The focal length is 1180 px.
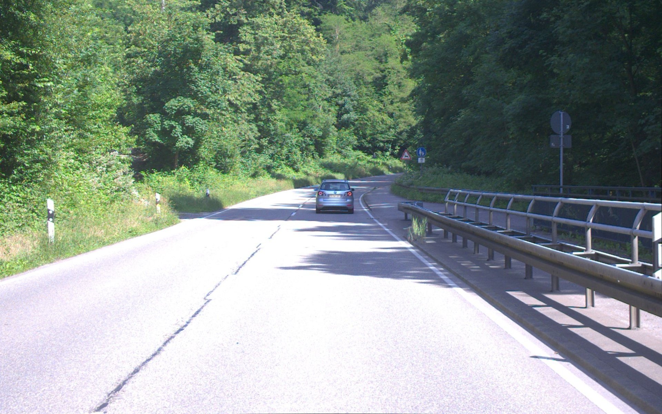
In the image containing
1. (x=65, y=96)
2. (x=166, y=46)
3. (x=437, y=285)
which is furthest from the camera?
(x=166, y=46)

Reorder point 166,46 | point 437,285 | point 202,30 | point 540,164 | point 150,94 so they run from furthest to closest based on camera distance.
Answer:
point 166,46 > point 150,94 > point 202,30 > point 540,164 > point 437,285

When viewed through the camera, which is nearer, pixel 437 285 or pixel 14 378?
pixel 14 378

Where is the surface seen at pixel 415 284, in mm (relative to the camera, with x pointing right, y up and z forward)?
(1312, -1219, 17881)

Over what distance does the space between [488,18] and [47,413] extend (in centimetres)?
6230

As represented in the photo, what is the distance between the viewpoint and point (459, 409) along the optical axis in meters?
8.04

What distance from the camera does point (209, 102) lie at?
62404mm

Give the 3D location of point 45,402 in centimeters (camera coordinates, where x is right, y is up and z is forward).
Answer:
(-202, -141, 840)

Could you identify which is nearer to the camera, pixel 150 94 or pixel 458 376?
pixel 458 376

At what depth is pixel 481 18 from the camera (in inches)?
2676

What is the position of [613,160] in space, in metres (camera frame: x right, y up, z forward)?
(11.76, 1.73, 48.78)

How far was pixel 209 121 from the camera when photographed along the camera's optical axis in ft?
204

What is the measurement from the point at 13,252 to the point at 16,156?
23.0ft

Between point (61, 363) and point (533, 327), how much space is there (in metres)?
5.04

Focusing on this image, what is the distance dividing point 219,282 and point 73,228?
10236 millimetres

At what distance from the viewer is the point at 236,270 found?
20410 millimetres

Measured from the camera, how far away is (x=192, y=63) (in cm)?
6240

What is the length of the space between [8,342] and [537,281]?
8270 millimetres

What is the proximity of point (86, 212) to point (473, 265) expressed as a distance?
1459 centimetres

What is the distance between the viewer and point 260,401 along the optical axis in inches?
330

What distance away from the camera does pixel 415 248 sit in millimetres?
26393

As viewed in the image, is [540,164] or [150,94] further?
[150,94]

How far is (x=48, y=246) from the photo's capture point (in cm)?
2327
